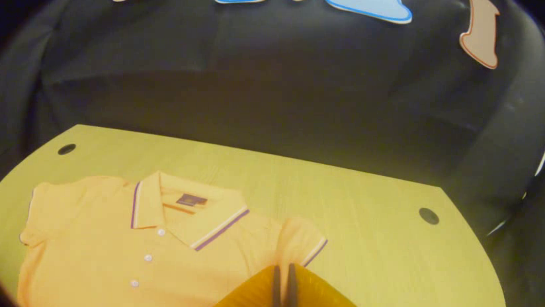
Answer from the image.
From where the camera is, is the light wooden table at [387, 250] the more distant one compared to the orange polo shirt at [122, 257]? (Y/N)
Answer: Y
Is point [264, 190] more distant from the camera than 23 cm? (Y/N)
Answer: Y
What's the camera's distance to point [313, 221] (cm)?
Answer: roughly 27.5 cm
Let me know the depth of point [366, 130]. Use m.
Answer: roughly 0.387 m
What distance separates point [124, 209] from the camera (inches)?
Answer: roughly 9.0 in
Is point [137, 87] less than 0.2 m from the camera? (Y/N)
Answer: N
